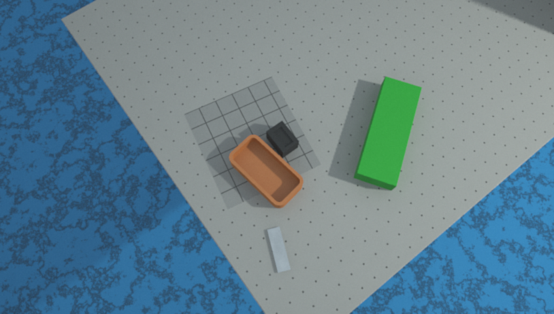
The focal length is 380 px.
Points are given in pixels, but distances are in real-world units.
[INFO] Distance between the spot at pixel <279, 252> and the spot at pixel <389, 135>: 14.2 inches
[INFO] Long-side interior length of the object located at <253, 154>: 6.0 inches
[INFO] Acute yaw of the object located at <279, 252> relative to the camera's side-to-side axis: 75 degrees
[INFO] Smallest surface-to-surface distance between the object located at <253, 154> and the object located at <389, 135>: 4.7 inches
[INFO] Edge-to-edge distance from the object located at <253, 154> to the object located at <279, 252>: 1.6 inches
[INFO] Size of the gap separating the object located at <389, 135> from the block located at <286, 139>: 5.7 inches
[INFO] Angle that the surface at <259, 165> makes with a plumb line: 90 degrees
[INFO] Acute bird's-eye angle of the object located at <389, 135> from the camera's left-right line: 71 degrees
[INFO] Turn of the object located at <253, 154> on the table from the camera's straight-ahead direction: 47 degrees
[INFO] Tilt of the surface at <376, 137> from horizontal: 0 degrees
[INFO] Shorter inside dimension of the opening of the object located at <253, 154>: 2.8 inches
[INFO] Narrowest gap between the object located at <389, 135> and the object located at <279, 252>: 8.0 inches
